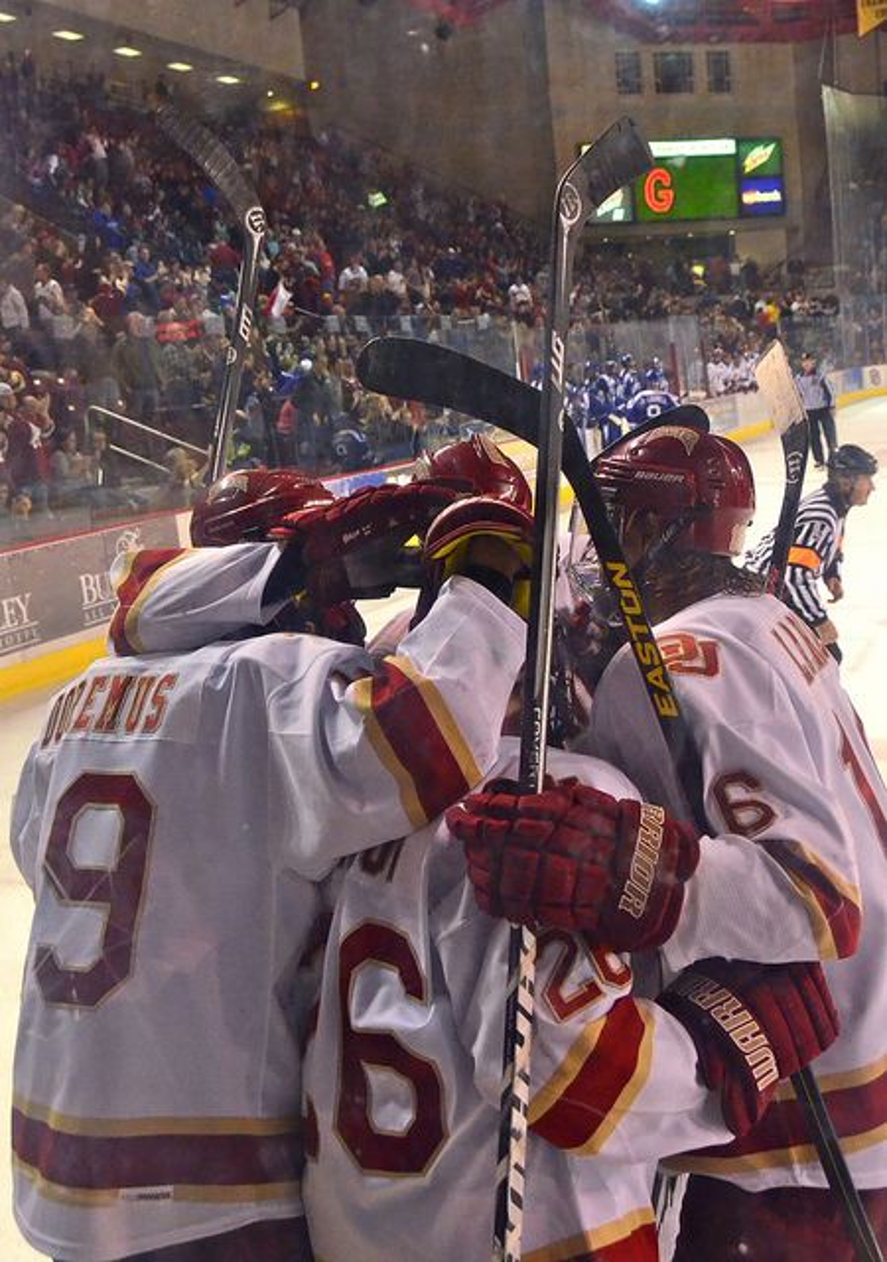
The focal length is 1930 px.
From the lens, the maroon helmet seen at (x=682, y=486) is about 2.77m away.
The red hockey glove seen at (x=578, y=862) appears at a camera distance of 2.20m.
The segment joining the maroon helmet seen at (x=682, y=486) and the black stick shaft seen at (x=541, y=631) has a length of 0.49m.
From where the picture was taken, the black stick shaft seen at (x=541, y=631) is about 2.38m away.
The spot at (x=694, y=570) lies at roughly 2.76m from the camera.
